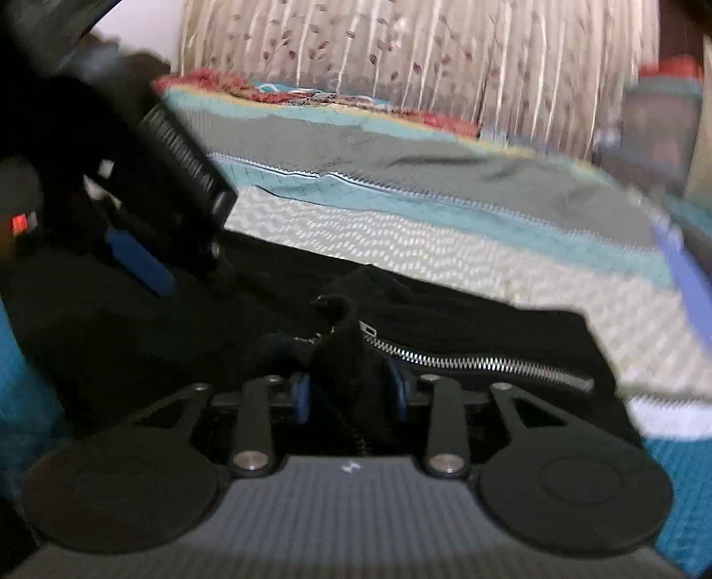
> From the camera's viewpoint, is the spot at (x=331, y=57) closer in than the spot at (x=244, y=178)?
A) Yes B) No
B
> From the camera's viewpoint, is the spot at (x=279, y=134) closer in than the spot at (x=533, y=134)?
A) Yes B) No
A
> Say the depth of the spot at (x=588, y=74).
A) 45.3 centimeters B) 82.5 centimeters
B
> Estimate how far the spot at (x=588, y=74) lies from the spot at (x=533, y=134) in the physical scene.
A) 75.8 centimeters B) 37.0 centimeters C) 18.1 centimeters
B
> How much distance separates the camera from the spot at (x=490, y=83)?
A) 100.4 centimeters B) 205.9 centimeters
A
> Find the distance between the spot at (x=457, y=103) and the camera.
A) 108.9 centimeters B) 29.2 centimeters C) 56.4 centimeters
A
> Estimate the real-world distance between the spot at (x=331, y=57) and the spot at (x=490, y=83).
A) 62.6 centimeters B) 33.5 centimeters
A
